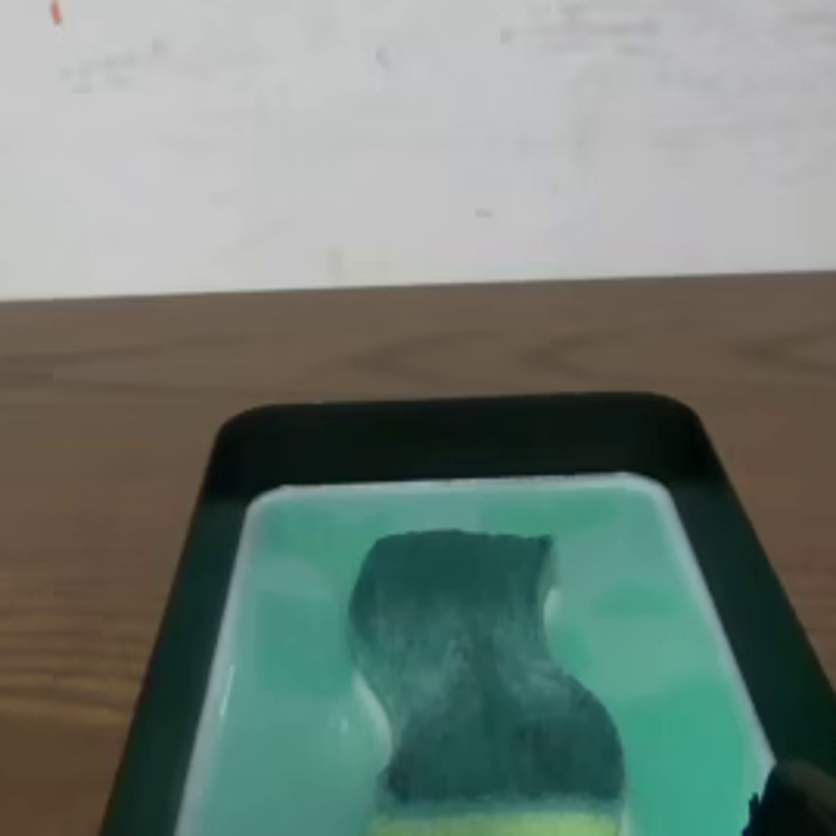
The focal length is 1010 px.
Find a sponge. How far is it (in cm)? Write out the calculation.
Position in the image: (508, 775)
Endpoints: (380, 705), (601, 705)
Apparent size = 601 - 380 = 221 px
Real size: about 6.9 cm
Depth = focal length * real size / apparent size = 1010 * 6.9 / 221 = 31.5 cm
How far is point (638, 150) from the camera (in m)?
0.551
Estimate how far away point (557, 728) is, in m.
0.306
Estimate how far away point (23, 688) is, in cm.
34.1
